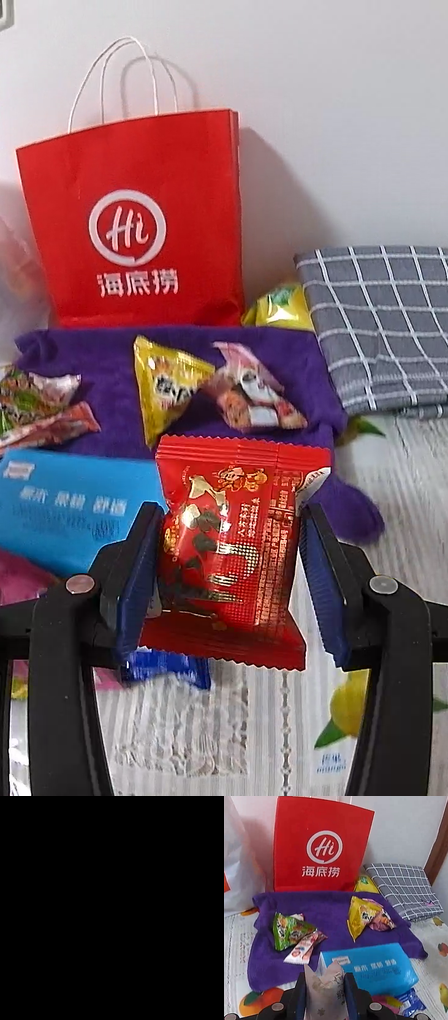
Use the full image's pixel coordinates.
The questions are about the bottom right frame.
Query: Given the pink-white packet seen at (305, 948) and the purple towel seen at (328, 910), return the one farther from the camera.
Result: The purple towel is more distant.
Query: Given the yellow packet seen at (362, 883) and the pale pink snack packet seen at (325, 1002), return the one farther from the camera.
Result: The yellow packet is more distant.
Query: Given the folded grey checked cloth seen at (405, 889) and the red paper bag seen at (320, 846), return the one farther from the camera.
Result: The folded grey checked cloth is more distant.
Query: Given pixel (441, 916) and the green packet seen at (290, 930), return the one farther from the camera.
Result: Pixel (441, 916) is more distant.
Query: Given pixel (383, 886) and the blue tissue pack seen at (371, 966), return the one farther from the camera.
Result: Pixel (383, 886) is more distant.
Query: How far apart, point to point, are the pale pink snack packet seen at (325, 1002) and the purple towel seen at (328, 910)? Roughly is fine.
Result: About 31 centimetres apart.
